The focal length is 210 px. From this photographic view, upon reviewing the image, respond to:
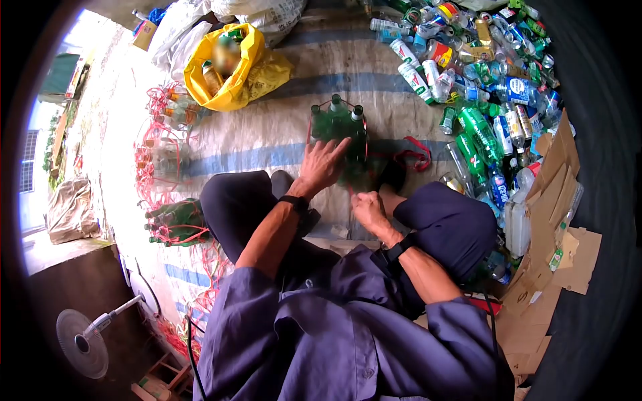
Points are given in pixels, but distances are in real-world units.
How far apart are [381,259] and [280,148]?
595 millimetres

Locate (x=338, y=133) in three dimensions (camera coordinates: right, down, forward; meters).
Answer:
(0.012, -0.213, 0.627)

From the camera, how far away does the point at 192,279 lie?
901mm

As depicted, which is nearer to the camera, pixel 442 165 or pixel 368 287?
pixel 368 287

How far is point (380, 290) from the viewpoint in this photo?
391mm

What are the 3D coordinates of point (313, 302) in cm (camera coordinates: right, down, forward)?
(-3.4, 16.4, 30.4)

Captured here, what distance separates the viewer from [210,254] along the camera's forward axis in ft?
2.870

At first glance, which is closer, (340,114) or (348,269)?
(348,269)

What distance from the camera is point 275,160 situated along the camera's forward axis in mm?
800

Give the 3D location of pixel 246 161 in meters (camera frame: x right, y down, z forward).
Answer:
(-0.378, -0.167, 0.813)

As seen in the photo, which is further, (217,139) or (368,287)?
(217,139)

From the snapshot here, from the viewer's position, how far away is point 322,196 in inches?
31.73

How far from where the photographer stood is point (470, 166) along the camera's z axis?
66.6 centimetres

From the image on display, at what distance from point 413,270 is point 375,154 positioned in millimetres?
547

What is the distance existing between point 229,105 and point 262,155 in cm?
25.3

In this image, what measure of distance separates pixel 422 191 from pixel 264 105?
2.353 ft

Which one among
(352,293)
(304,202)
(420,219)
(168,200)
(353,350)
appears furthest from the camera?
(168,200)

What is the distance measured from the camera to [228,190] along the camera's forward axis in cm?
35.0

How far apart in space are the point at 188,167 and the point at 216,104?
435 mm

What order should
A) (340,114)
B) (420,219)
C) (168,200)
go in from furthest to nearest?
(168,200) > (340,114) > (420,219)

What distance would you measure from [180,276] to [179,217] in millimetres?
491

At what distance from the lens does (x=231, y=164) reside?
0.819 meters

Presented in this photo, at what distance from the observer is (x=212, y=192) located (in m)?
0.342
